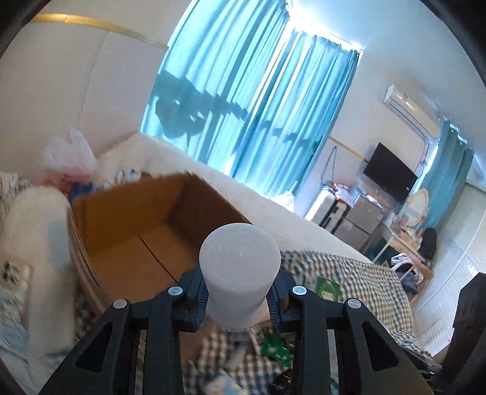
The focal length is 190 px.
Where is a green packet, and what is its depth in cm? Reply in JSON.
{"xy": [326, 287], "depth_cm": 31.8}
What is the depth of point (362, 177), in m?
1.75
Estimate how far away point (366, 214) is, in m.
1.57
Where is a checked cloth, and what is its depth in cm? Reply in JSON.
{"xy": [349, 273], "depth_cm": 42.9}
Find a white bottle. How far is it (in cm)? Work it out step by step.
Location: (240, 264)
Edge pixels: (204, 281), (278, 271)
Apparent span = √((278 - 204)² + (281 - 271)²) = 75 px
Physical span ≈ 3.5 cm
Depth = focal length × physical span / apparent span = 190 × 3.5 / 75 = 8.9 cm
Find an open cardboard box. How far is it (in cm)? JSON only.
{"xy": [146, 231], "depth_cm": 37.1}
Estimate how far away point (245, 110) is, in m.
1.80
